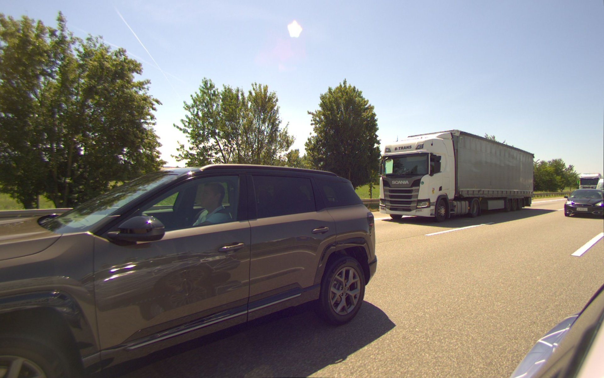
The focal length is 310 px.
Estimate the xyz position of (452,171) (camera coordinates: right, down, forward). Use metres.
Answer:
(6.93, -0.60, 14.02)

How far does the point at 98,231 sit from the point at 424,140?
43.3 ft

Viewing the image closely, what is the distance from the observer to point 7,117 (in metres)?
12.2

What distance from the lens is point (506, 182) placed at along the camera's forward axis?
1899 cm

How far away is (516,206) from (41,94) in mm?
26428

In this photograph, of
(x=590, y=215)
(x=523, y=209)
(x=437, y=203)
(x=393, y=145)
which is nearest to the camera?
(x=437, y=203)

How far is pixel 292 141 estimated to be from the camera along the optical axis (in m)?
21.9

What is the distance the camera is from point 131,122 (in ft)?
49.5

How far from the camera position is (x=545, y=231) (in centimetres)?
1031

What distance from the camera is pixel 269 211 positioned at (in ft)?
9.90

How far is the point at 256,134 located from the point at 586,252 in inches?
657

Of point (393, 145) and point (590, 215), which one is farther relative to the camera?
point (590, 215)

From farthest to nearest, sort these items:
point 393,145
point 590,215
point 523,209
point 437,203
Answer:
point 523,209 → point 590,215 → point 393,145 → point 437,203

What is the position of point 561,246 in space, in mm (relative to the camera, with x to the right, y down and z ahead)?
(6498, 1456, 7694)

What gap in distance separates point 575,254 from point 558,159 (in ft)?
302

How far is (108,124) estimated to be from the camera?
1475cm

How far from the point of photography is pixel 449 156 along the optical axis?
14.0 meters

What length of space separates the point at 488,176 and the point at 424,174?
625 centimetres

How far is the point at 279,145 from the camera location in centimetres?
2181

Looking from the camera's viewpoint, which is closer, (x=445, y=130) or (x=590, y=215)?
(x=445, y=130)

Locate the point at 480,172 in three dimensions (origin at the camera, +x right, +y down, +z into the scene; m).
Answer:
(9.37, -0.65, 16.05)

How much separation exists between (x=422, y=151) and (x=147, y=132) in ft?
42.1

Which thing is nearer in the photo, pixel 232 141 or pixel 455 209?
pixel 455 209
